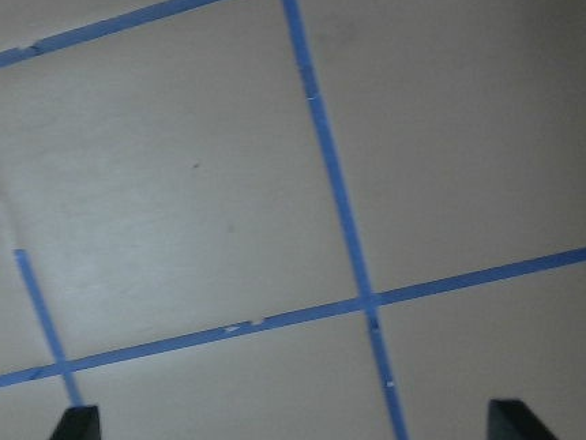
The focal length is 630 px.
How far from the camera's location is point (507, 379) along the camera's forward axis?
0.49 metres

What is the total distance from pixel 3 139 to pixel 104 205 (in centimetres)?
8.7

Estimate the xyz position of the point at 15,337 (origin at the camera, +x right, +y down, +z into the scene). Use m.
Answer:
(-0.219, 0.093, 0.490)

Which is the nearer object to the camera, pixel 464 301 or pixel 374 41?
pixel 374 41

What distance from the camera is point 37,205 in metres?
0.46

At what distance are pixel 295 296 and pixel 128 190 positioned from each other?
14.5 cm

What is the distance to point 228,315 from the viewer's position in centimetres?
48.1

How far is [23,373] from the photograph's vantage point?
19.67 inches

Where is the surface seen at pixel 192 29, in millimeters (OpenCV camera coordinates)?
(-68, -129, 421)

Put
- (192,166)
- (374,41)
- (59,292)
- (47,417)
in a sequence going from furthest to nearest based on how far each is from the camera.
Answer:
(47,417)
(59,292)
(192,166)
(374,41)

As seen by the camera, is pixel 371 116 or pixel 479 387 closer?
pixel 371 116

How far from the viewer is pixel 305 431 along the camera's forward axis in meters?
0.51

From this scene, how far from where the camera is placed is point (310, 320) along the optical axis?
1.576 ft

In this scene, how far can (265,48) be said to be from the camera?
0.42 m

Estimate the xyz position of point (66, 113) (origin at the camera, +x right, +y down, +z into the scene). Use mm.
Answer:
(-162, -76, 439)

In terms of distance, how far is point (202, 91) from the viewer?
1.420 ft

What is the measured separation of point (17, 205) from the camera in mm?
459

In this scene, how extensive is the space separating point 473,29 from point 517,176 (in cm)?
10.4

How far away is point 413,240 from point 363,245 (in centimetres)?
3.6

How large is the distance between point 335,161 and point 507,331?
178 millimetres

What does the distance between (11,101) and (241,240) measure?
0.635 feet

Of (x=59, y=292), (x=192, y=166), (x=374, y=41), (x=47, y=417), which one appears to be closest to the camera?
(x=374, y=41)

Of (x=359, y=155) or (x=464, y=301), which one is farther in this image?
(x=464, y=301)
